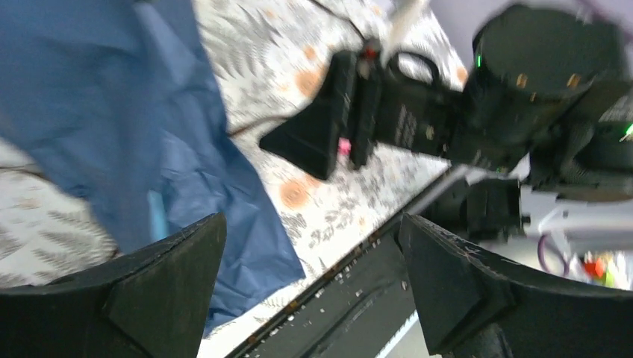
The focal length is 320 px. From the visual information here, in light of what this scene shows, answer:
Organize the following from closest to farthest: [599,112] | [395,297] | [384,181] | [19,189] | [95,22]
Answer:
1. [599,112]
2. [95,22]
3. [19,189]
4. [395,297]
5. [384,181]

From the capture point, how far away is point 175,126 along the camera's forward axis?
0.330m

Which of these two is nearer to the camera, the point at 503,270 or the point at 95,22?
the point at 503,270

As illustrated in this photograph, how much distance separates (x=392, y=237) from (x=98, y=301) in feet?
1.486

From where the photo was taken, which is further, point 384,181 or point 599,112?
point 384,181

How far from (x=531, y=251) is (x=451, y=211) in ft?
0.877

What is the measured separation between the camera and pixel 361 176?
487mm

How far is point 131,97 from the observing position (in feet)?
0.969

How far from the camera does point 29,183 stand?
309mm

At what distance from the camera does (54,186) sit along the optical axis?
31.5cm

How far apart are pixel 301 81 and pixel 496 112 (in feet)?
1.129

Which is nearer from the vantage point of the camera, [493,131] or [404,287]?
[493,131]

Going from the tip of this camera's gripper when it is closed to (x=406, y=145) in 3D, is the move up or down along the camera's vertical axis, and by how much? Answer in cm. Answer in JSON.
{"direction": "up", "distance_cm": 4.7}

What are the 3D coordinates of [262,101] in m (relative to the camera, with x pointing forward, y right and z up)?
(0.441, -0.077, 0.112)

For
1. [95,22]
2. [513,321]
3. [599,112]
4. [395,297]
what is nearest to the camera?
[513,321]

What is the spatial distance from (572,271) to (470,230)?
0.413 m

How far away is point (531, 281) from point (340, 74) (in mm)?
171

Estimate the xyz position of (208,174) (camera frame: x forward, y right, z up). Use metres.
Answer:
(0.347, -0.119, 0.008)

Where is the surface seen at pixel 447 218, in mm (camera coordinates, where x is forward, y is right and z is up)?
(483, 195, -54)

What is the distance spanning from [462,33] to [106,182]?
69.2 centimetres

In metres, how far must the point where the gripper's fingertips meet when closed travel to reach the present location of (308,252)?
0.282

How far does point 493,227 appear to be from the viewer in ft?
1.318

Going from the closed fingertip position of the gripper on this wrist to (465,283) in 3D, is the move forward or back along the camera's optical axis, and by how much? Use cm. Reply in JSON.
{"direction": "back", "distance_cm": 6.4}

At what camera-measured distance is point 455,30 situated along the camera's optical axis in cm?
66.6

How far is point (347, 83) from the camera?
0.695 feet

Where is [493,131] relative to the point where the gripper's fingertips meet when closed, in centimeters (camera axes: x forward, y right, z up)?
(4.3, 10.8, 4.9)

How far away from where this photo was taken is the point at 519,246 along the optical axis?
0.602 metres
